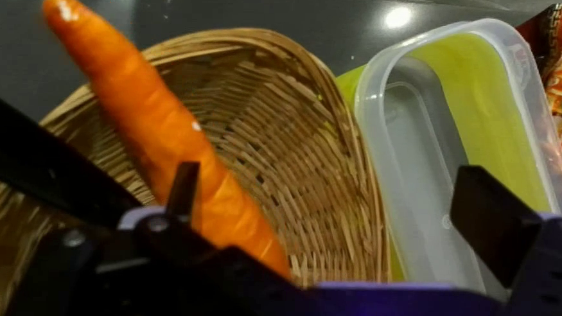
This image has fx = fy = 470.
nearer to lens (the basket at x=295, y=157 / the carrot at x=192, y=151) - The carrot.
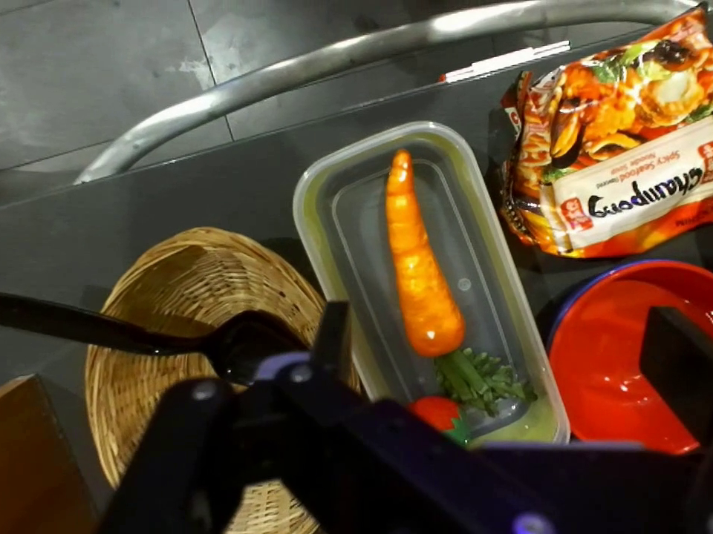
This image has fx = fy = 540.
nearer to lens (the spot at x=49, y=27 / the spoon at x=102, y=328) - The spoon at x=102, y=328.
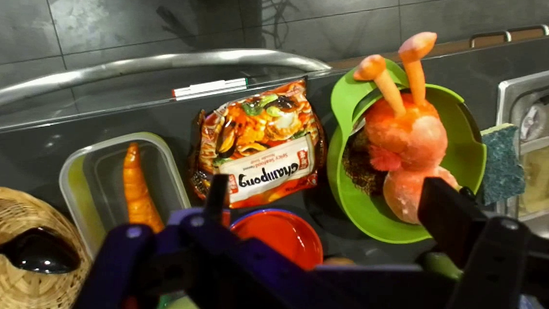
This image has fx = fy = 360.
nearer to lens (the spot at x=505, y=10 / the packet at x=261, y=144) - The packet at x=261, y=144.
